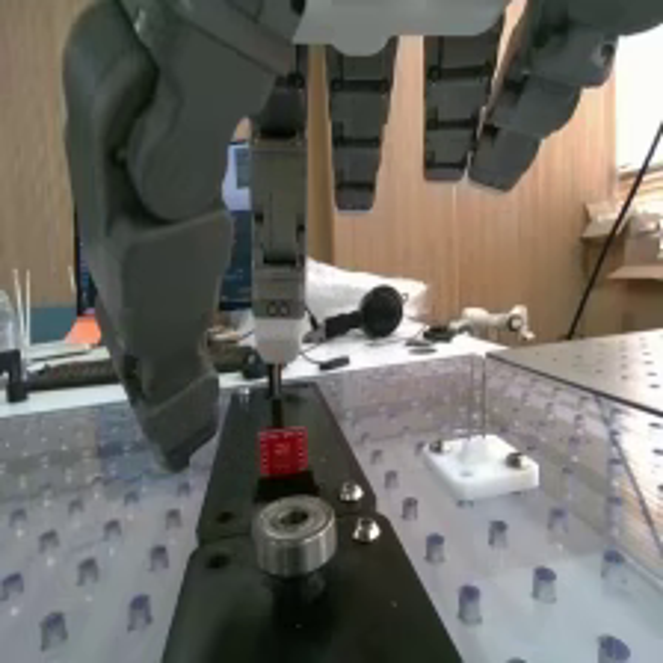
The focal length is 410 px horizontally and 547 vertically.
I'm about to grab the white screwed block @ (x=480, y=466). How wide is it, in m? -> Around 0.026 m
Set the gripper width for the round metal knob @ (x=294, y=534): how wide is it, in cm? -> Around 2.3 cm
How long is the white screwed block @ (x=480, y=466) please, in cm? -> Around 4.3 cm
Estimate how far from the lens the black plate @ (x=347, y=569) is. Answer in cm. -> Around 12.1 cm
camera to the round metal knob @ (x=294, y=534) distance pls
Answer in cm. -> Around 10.9 cm
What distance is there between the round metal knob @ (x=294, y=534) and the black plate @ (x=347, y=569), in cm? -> Around 2.3 cm
